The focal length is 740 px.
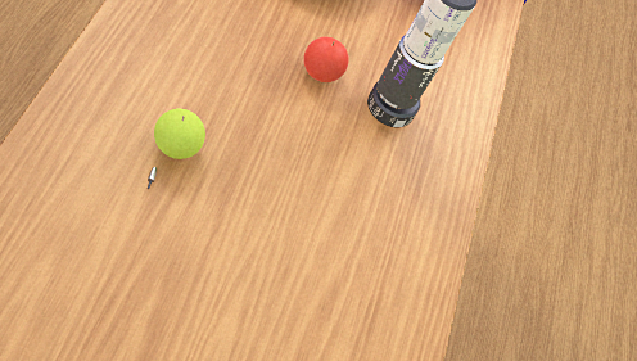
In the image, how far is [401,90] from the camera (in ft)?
3.85

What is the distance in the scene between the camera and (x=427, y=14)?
1060mm

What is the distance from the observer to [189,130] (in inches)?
40.94

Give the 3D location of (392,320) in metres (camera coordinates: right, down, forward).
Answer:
(0.106, 0.200, 1.044)

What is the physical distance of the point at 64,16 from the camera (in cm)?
202.3

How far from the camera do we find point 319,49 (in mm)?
1194

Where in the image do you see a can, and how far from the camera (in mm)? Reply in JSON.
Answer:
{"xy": [439, 19], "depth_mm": 1049}

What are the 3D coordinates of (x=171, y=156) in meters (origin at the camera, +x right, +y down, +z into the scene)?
(-0.209, -0.034, 1.056)

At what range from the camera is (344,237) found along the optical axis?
3.595 feet

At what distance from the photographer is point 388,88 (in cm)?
118.5

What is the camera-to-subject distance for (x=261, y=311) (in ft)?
3.26

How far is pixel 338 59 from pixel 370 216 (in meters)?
0.26
